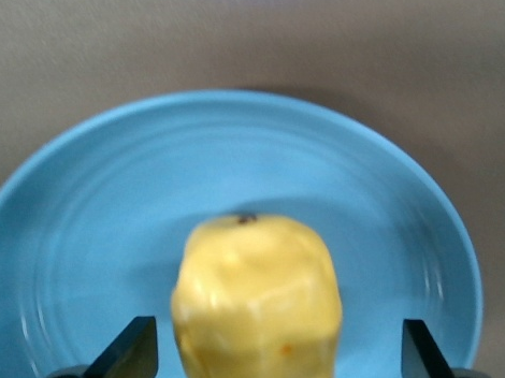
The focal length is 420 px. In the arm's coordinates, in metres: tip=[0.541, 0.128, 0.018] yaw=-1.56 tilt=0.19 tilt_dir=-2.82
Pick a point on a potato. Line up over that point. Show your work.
Potato: pixel (256, 321)
Spot straight below the gripper: (283, 327)
Offset right in the image ≈ -0.009 m
Offset up in the image ≈ 0.024 m
Image right, in the arm's axes = (cos(yaw), sin(yaw)) = (cos(-1.56), sin(-1.56)) = (0.011, -1.000)
Image up, in the arm's axes = (-sin(yaw), cos(yaw)) = (1.000, 0.011)
Move = offset right × image right + offset up × image up = -0.009 × (0.011, -1.000) + 0.024 × (1.000, 0.011) = (0.024, 0.009) m
Goal = tip + move = (0.541, 0.128) + (0.024, 0.009) = (0.565, 0.137) m
Length of the move = √(0.024² + 0.009²) = 0.026 m
Lined up before moving (within 0.02 m)? 0.026 ≥ 0.02, so no
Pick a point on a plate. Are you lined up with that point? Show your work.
Plate: pixel (94, 208)
Spot straight below the gripper: (283, 327)
Offset right in the image ≈ -0.073 m
Offset up in the image ≈ 0.047 m
Image right, in the arm's axes = (cos(yaw), sin(yaw)) = (cos(-1.56), sin(-1.56)) = (0.011, -1.000)
Image up, in the arm's axes = (-sin(yaw), cos(yaw)) = (1.000, 0.011)
Move = offset right × image right + offset up × image up = -0.073 × (0.011, -1.000) + 0.047 × (1.000, 0.011) = (0.046, 0.074) m
Goal = tip + move = (0.541, 0.128) + (0.046, 0.074) = (0.587, 0.202) m
Length of the move = √(0.046² + 0.074²) = 0.087 m
Lined up (within 0.02 m)? 0.087 ≥ 0.02, so no
